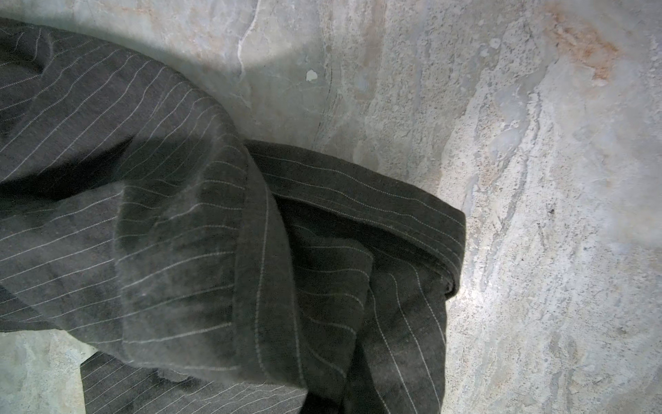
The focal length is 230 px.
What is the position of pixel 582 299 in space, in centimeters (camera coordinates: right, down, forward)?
(17.3, 6.4, 16.5)

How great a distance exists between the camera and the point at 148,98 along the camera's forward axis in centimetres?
16.0

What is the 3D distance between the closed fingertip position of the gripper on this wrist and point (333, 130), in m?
0.129

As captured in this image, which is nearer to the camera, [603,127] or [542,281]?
[603,127]

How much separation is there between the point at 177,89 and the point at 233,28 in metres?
0.061

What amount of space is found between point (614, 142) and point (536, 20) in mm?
87

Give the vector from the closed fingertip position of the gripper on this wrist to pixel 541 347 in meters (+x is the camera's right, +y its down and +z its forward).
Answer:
(0.154, 0.051, 0.081)

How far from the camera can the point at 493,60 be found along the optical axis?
150 millimetres

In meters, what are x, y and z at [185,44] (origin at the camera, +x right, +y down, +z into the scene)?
(-0.120, -0.117, 0.182)

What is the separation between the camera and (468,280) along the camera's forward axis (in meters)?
0.176

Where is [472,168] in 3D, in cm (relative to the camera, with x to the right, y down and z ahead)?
(9.4, -2.3, 16.2)

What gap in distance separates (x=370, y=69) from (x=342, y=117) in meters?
0.035

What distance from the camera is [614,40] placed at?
0.137 metres

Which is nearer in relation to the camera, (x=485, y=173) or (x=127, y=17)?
(x=485, y=173)

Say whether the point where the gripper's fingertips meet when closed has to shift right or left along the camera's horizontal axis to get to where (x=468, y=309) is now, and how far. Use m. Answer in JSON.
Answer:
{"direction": "right", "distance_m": 0.101}

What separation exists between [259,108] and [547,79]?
0.196 metres

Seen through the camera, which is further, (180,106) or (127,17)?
(127,17)

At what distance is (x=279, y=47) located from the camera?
170 mm

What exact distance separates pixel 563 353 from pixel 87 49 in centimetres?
39.8

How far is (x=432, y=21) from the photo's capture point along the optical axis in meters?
0.151

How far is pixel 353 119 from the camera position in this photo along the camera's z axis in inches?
6.70

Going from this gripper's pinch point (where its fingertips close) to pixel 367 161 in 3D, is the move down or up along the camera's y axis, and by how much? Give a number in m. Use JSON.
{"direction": "up", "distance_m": 0.080}

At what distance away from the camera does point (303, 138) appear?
0.178 m

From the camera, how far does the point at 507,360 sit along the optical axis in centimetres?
18.1

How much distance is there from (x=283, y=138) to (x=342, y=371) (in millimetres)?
152
